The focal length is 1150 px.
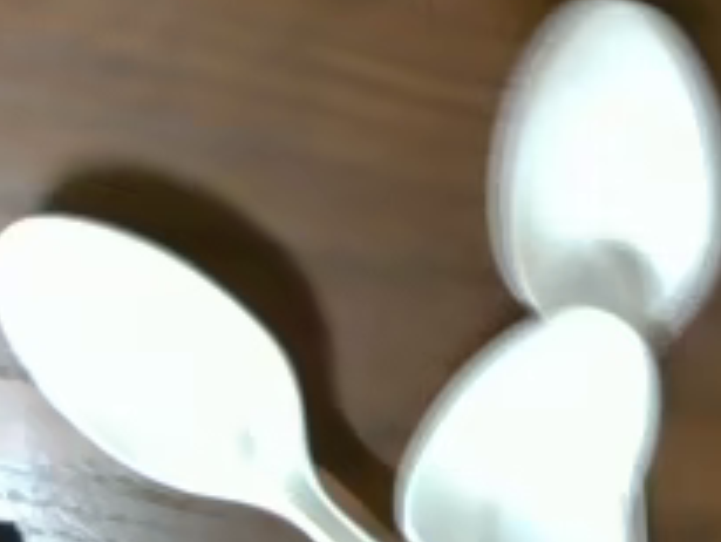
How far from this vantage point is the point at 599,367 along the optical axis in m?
0.203

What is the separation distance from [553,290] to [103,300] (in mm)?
79

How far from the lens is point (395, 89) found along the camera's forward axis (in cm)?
19.9

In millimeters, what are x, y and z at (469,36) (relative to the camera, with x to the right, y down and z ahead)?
(19, -41, 197)

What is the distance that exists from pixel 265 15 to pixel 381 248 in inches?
1.80

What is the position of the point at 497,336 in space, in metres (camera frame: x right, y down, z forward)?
(0.025, 0.012, 0.209)

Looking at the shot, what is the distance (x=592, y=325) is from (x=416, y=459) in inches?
1.58

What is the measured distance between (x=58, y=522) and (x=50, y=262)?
0.164ft

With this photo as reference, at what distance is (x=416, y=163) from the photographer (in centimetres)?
20.2

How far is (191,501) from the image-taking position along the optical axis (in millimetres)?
215

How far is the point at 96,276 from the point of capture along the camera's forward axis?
0.200m

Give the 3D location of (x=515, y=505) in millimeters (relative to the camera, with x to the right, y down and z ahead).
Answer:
(28, 42, 209)

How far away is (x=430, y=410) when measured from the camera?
8.36 inches

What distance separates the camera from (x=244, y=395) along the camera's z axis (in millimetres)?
206

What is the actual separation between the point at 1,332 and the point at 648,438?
0.119m

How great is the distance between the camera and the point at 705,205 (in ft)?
0.658

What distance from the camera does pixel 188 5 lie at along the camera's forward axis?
0.195m
